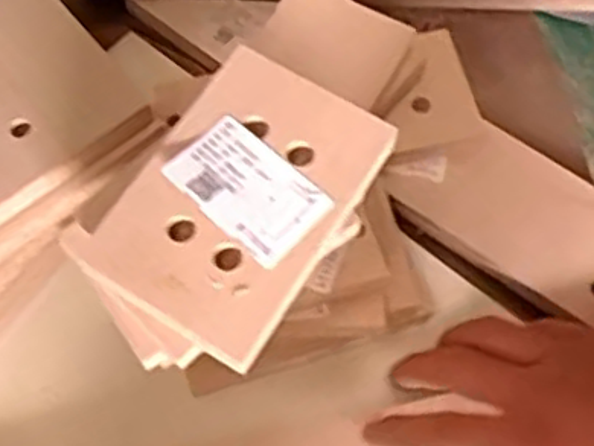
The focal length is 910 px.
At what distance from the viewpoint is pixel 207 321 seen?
348mm

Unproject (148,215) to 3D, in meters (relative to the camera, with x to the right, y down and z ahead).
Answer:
(-0.060, -0.003, 0.363)

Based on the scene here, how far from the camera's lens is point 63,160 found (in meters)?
0.475

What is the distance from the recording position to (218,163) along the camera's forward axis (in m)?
0.372

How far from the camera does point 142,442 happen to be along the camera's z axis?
0.503 meters

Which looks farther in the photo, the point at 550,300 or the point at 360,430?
the point at 550,300

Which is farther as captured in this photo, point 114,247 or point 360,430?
point 360,430

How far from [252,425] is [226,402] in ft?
0.076

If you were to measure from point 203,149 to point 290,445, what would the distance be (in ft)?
0.602

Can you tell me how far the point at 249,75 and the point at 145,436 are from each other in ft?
0.743

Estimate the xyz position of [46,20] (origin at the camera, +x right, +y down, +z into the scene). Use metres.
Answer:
(-0.147, -0.119, 0.526)

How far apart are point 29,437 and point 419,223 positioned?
9.98 inches

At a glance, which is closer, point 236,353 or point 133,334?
point 236,353

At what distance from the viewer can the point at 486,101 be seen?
61.9cm

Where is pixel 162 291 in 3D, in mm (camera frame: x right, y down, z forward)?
(-52, 26, 349)

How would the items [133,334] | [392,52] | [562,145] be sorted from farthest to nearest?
[562,145], [392,52], [133,334]

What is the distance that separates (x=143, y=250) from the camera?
1.173 feet

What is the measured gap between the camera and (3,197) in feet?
1.520

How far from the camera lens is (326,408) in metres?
0.489

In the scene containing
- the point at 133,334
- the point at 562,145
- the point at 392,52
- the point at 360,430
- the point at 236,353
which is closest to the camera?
the point at 236,353

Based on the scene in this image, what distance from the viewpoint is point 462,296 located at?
0.520m

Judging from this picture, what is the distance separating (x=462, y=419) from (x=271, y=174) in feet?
0.508

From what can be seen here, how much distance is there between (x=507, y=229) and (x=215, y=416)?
0.203 meters
